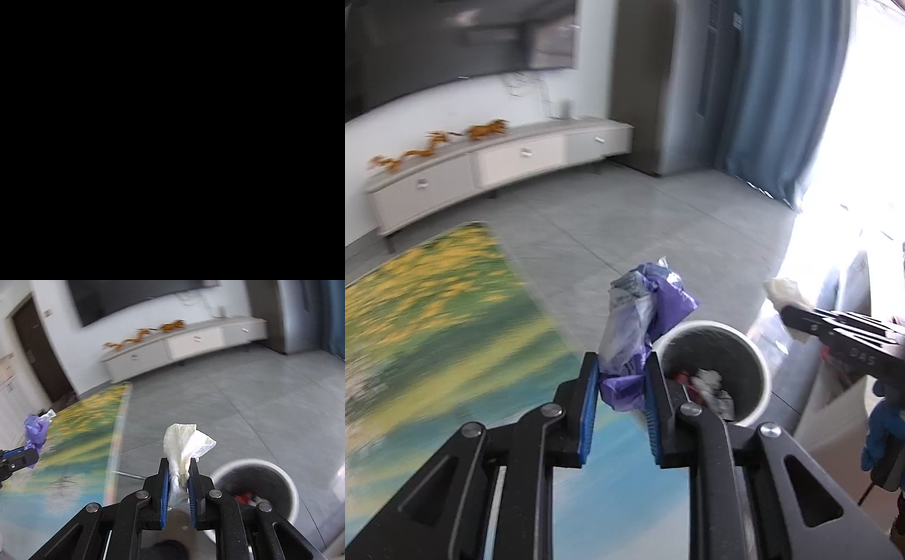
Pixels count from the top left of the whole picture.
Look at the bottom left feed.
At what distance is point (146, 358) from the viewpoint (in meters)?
1.47

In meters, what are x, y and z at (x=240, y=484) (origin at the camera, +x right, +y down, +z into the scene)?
(0.204, 0.194, 0.432)

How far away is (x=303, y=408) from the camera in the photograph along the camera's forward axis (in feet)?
2.55

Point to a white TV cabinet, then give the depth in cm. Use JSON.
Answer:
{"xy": [185, 346], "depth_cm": 146.8}

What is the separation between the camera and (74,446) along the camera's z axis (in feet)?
1.10

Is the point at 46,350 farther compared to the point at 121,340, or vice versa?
the point at 46,350

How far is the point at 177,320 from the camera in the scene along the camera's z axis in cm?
145.3

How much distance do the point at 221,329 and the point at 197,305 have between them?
43.1 cm

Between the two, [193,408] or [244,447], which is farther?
[193,408]

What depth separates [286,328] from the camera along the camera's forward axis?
1.14 meters

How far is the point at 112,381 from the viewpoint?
1540 millimetres

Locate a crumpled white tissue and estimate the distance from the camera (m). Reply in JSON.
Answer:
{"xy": [185, 442], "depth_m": 0.111}

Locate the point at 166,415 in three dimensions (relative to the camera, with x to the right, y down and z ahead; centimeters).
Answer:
(-4.0, -3.2, 110.5)

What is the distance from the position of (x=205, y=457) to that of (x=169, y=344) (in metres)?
1.14

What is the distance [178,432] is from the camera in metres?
0.12

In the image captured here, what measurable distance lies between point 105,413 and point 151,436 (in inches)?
23.25

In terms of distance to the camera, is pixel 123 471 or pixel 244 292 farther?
pixel 244 292

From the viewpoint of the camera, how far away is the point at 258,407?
2.987 ft

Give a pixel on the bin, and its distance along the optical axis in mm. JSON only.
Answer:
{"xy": [256, 484], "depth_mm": 410}

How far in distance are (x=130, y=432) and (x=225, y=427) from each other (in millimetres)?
614
